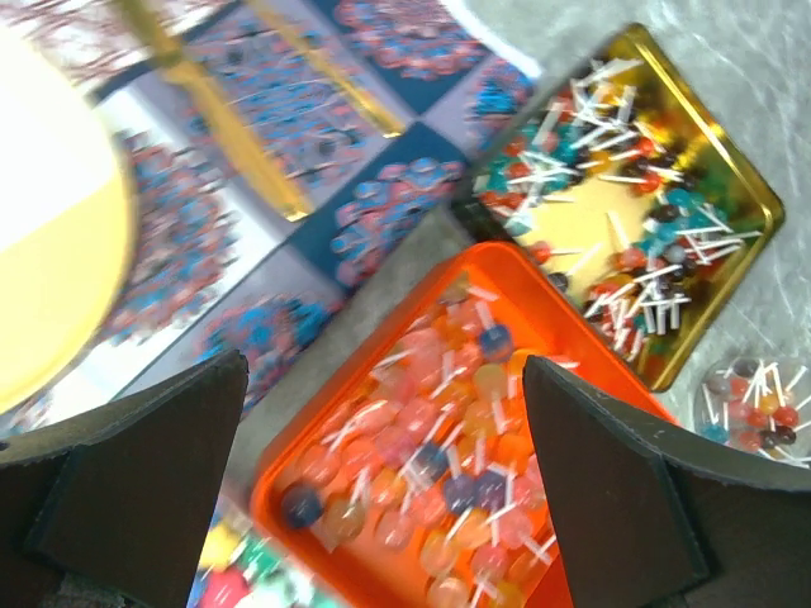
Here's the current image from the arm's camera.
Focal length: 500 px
### the gold-lined tin at (733, 186) less than 200 mm from the end effector fingertips
no

### Tell me how far into the scene the yellow plate at (69, 209) sits, measured from the camera. A rough figure will do.
Close to 243 mm.

### I'm aiming for the yellow plate at (69, 209): left or right from here?
Left, as far as I can tell.

